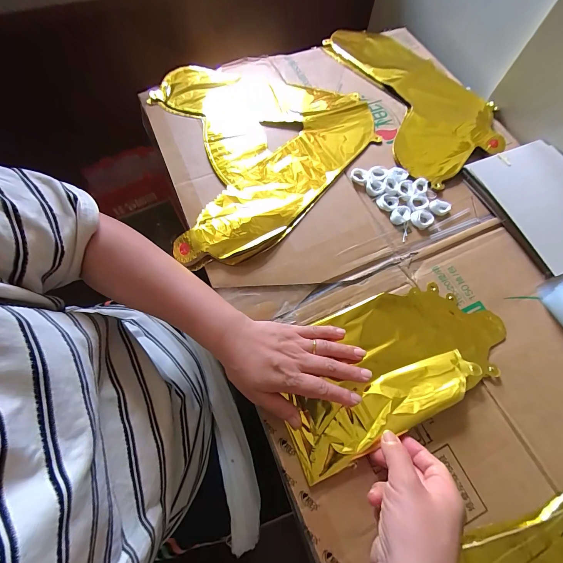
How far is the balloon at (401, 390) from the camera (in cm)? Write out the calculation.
Edge pixels: (292, 440), (500, 318)
Actual size ≈ 28.4 cm
Size in the image = √((500 - 292)² + (440 - 318)²) = 241 px
Focal length ≈ 290 px
Distance = focal length × actual size / size in the image = 290 × 28.4 / 241 = 34.2 cm
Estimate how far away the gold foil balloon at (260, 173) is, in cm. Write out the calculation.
Edge pixels: (146, 102), (367, 104)
Actual size ≈ 35.5 cm
Size in the image = √((367 - 146)² + (104 - 102)²) = 221 px
Distance = focal length × actual size / size in the image = 290 × 35.5 / 221 = 46.6 cm
